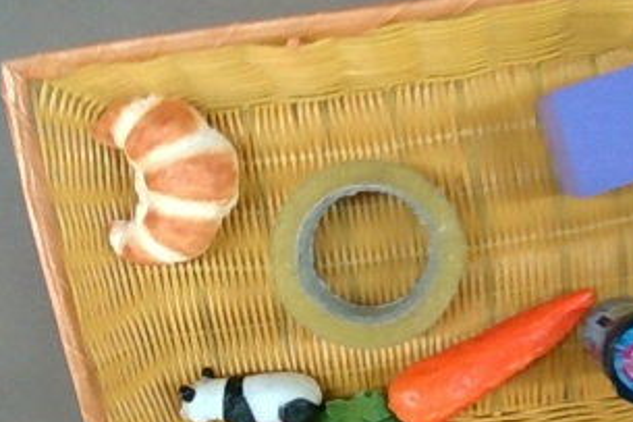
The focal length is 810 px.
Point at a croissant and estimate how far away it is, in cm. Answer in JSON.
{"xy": [187, 169], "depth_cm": 45.5}
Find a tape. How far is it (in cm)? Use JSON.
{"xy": [320, 310], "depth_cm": 47.2}
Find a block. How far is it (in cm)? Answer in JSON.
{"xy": [611, 127], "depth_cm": 43.8}
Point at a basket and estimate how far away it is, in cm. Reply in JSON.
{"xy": [432, 86], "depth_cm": 49.7}
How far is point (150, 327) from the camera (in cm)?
51.1
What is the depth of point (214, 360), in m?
0.523
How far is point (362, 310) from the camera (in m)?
0.501
